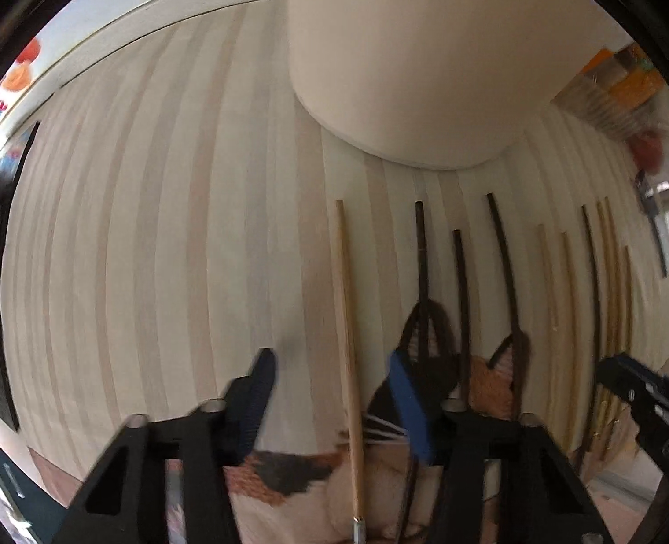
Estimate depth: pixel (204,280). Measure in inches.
About 4.7 inches
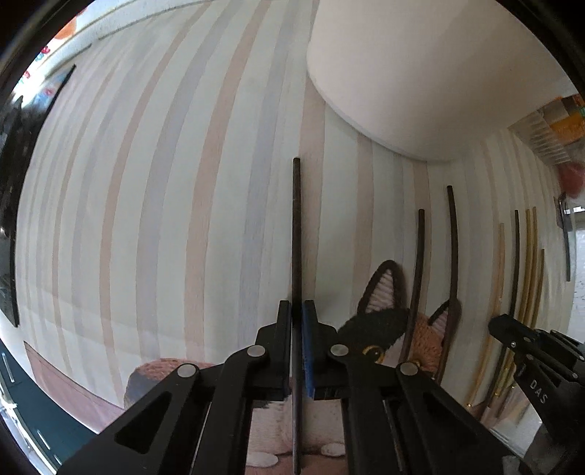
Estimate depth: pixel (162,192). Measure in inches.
About 5.1 inches
